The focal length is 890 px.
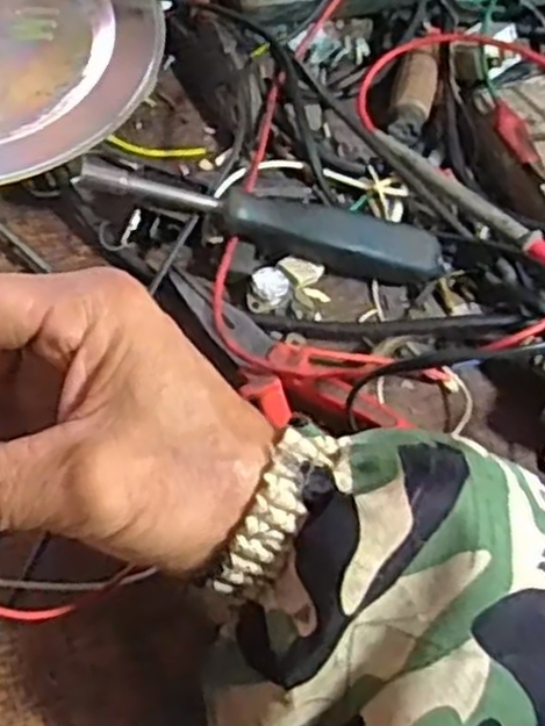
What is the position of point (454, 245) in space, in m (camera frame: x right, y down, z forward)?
(0.084, -0.057, 0.437)

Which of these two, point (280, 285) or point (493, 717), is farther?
point (280, 285)

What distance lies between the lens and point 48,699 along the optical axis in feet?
1.01

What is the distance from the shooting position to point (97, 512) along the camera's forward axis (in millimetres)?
239

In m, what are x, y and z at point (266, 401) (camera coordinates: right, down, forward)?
(-0.004, 0.015, 0.364)

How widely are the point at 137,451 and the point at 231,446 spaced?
28 millimetres

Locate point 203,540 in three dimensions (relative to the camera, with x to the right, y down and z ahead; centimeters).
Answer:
(-2.0, 4.9, 25.1)

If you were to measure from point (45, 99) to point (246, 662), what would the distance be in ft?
0.95

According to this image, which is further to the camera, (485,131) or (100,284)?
(485,131)

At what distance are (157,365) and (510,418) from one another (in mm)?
205

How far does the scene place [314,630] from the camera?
0.25 meters

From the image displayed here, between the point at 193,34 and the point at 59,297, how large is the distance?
0.883 feet

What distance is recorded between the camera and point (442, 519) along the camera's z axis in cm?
25.3

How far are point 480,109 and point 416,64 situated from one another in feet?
0.15

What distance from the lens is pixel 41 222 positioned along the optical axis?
16.07 inches

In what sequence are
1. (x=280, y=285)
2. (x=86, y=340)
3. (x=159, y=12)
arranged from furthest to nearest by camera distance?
(x=159, y=12)
(x=280, y=285)
(x=86, y=340)

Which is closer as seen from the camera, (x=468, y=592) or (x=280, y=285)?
(x=468, y=592)

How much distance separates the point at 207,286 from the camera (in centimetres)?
38.9

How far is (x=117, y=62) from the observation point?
435 millimetres

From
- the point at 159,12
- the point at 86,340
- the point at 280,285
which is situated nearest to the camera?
the point at 86,340

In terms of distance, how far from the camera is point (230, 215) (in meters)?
0.39

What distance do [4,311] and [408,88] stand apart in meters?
0.30

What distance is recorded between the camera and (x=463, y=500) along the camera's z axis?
0.26 metres
